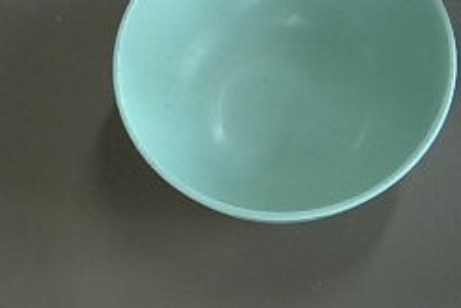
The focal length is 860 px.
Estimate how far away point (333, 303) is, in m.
0.364
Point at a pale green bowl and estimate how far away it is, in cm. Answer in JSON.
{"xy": [286, 43], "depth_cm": 39.1}
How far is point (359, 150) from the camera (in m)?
0.362
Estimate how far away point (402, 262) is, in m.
0.365
